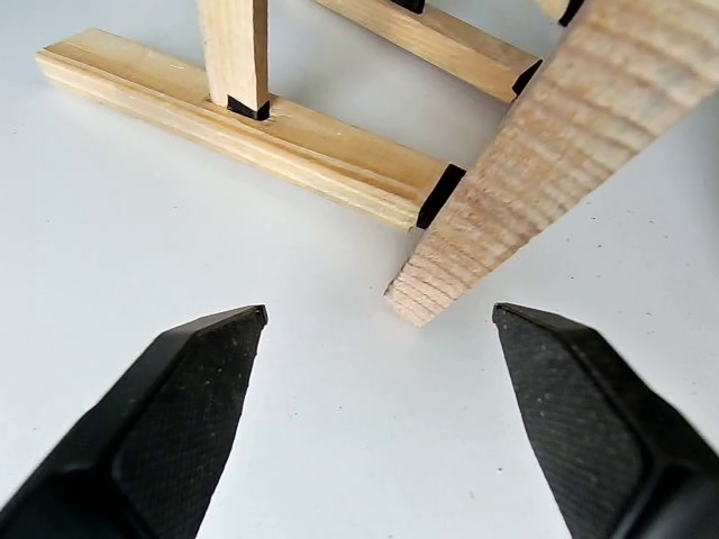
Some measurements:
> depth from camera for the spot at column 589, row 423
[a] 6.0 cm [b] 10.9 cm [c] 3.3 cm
[a] 6.0 cm
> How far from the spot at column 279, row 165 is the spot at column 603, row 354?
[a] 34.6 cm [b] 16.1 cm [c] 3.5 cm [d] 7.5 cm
[b] 16.1 cm
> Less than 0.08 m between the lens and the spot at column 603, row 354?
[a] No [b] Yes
[b] Yes
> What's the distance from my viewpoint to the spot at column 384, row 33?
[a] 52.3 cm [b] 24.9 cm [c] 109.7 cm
[b] 24.9 cm
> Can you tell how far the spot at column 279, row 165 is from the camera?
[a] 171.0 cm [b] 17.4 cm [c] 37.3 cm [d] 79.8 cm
[b] 17.4 cm
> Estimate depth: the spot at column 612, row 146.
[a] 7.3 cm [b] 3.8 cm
[a] 7.3 cm
